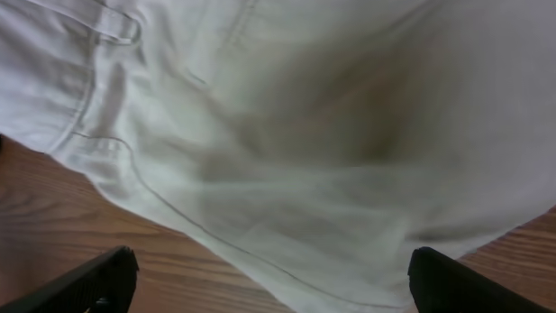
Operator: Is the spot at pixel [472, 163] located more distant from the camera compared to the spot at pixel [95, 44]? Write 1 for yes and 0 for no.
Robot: 0
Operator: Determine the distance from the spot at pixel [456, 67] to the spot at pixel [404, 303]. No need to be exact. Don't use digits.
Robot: one hundred sixty millimetres
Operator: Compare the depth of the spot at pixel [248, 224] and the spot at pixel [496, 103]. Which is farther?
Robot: the spot at pixel [248, 224]
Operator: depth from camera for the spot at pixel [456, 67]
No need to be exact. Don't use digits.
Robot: one hundred sixty-one millimetres
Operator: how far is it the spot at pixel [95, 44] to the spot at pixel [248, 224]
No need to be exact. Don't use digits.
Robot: one hundred eighty-one millimetres
